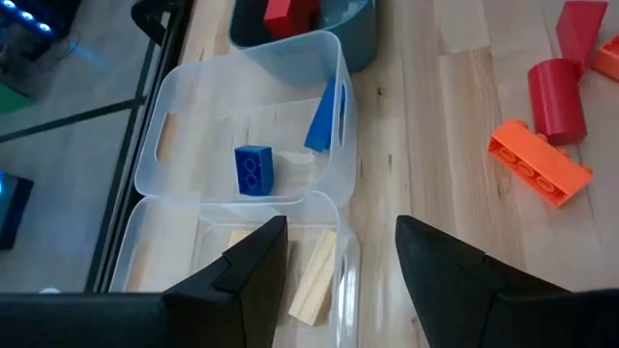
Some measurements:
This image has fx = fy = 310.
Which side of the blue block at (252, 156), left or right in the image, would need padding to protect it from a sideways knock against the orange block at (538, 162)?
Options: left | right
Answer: right
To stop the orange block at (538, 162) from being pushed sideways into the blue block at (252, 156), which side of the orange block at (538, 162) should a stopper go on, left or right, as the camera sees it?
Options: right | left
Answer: left
